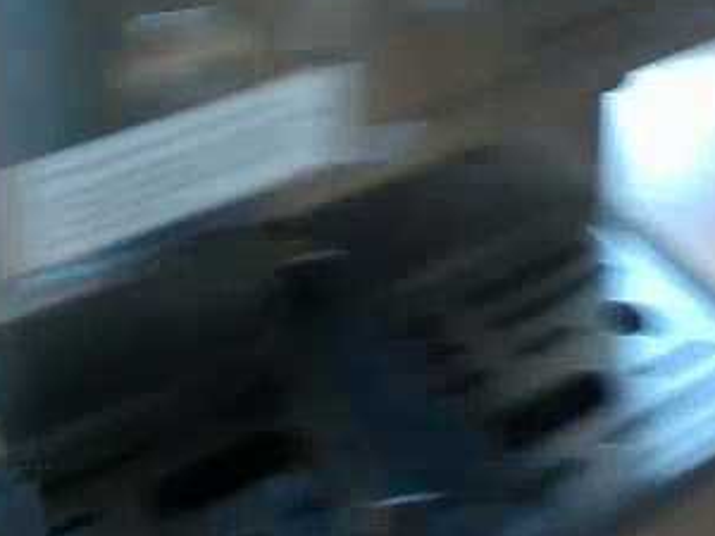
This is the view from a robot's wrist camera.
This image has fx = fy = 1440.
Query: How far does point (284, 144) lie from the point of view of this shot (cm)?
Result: about 27.6 cm
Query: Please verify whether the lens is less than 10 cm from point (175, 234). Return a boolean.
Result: false
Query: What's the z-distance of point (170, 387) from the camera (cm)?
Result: about 47.2 cm
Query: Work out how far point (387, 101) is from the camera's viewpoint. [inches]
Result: about 11.3 in
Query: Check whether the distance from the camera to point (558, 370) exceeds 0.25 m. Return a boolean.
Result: true
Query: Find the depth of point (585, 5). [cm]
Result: about 31.0 cm
